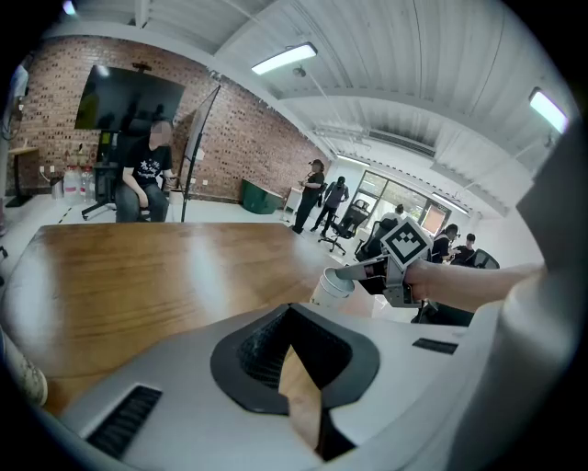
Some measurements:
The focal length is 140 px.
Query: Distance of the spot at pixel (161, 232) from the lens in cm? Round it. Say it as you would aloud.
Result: thirty-one centimetres
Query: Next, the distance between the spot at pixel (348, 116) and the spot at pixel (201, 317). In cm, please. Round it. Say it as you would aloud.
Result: four hundred centimetres
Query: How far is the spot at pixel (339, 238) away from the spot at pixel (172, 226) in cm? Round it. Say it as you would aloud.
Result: four hundred eighteen centimetres
